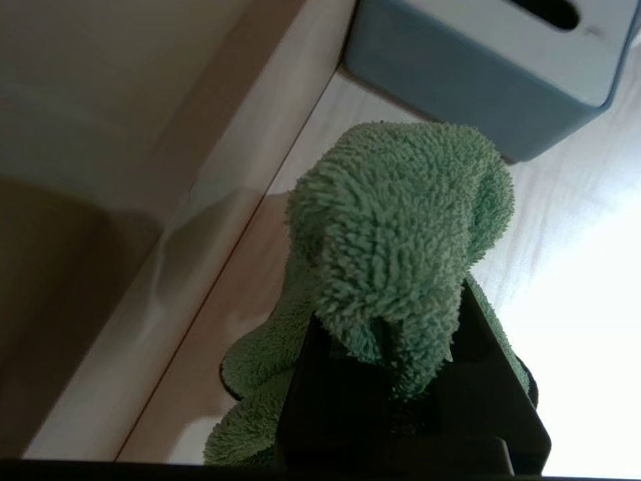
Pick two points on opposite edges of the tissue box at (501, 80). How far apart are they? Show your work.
Real span ~ 16.4 cm
Edges: (360, 80), (617, 80)
Span in pixels = 617 - 360 = 257 px
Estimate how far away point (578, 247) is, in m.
0.338
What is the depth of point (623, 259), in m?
0.345
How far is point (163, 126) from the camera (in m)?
0.137
